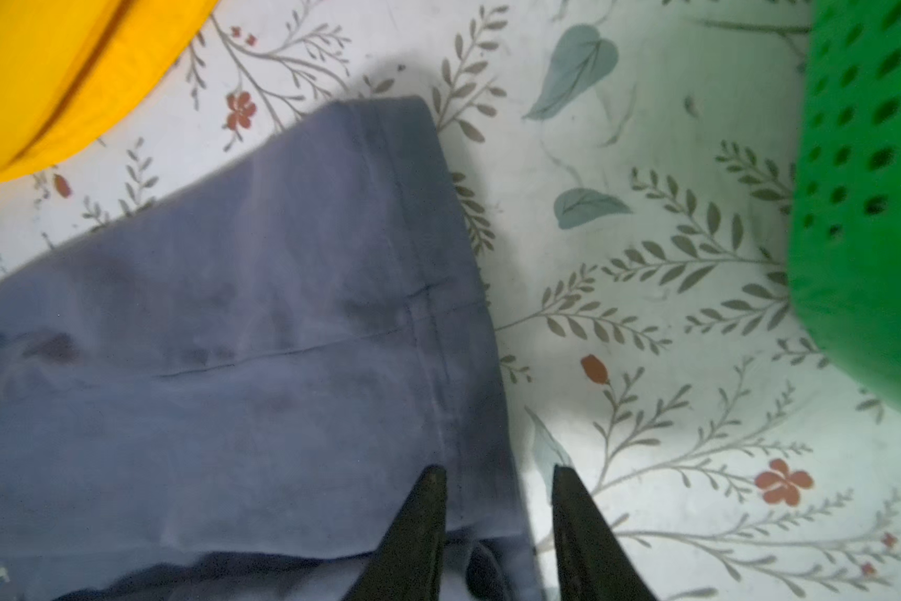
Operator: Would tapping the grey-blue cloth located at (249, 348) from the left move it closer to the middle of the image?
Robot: yes
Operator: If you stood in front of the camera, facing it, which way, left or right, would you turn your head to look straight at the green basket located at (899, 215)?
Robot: left
